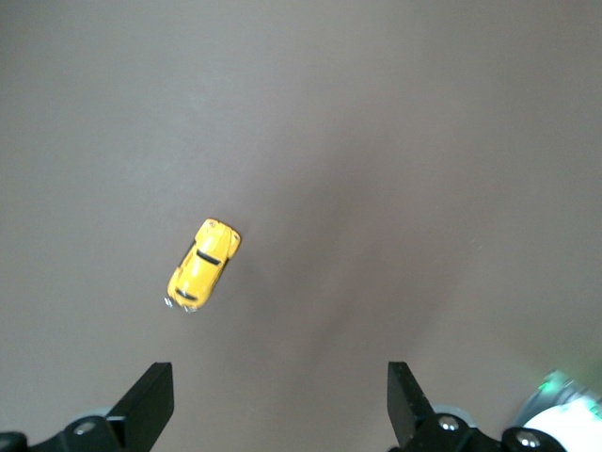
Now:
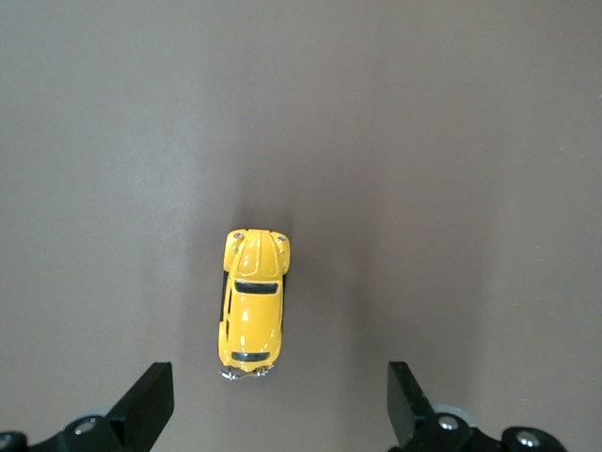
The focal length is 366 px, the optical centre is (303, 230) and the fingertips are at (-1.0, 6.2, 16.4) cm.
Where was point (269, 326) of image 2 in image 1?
[205, 283]
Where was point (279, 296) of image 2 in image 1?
[219, 269]
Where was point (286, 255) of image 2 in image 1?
[234, 248]
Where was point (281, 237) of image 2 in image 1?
[236, 236]
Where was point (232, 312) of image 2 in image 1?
[188, 265]
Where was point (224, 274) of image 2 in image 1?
[193, 241]
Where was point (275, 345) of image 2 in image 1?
[203, 295]
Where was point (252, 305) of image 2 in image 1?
[201, 267]
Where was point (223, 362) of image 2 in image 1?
[168, 291]
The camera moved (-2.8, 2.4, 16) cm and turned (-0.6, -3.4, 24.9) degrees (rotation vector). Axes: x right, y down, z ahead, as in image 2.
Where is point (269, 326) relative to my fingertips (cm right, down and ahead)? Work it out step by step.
Match in image 1: (205, 283)
Lens distortion: small
With the camera's turn undone = (205, 283) rotated by (0.6, 3.4, -24.9) degrees = (257, 310)
Disparity in y = 310 - 326 = -16 px
Pixels from centre = 310 - 230 = 80 px
Depth = (focal length × move down - pixels from centre × move ahead) / disparity = (366 × 2.4 - 80 × 16) / (-16) = (878.4 - 1280) / (-16) = -401.6 / (-16) = 25.1 cm
Right of the camera = (x - centre x) × depth / focal length = (269 - 303) × 25.1 / 366 = -2.3 cm
Down from the camera = (y - centre y) × depth / focal length = (326 - 230) × 25.1 / 366 = 6.6 cm
Offset = (right, down, depth) - fingertips = (-2.3, 6.6, 25.1) - (-1.0, 6.2, 16.4) = (-1.3, 0.4, 8.7) cm
Between the fingers? no
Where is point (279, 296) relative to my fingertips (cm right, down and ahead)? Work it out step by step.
Match in image 1: (219, 269)
Lens distortion: small
With the camera's turn undone = (219, 269) rotated by (0.6, 3.4, -24.9) degrees = (264, 292)
Disparity in x = 264 - 279 = -15 px
Pixels from centre = 264 - 303 = -39 px
Depth = (focal length × move right - pixels from centre × move ahead) / disparity = (366 × (-2.8) - (-39) × 16) / (-15) = (-1024.8 - (-624)) / (-15) = -400.8 / (-15) = 26.7 cm
Right of the camera = (x - centre x) × depth / focal length = (279 - 303) × 26.7 / 366 = -1.8 cm
Down from the camera = (y - centre y) × depth / focal length = (296 - 230) × 26.7 / 366 = 4.8 cm
Offset = (right, down, depth) - fingertips = (-1.8, 4.8, 26.7) - (-1.0, 6.2, 16.4) = (-0.8, -1.4, 10.3) cm
Between the fingers? no
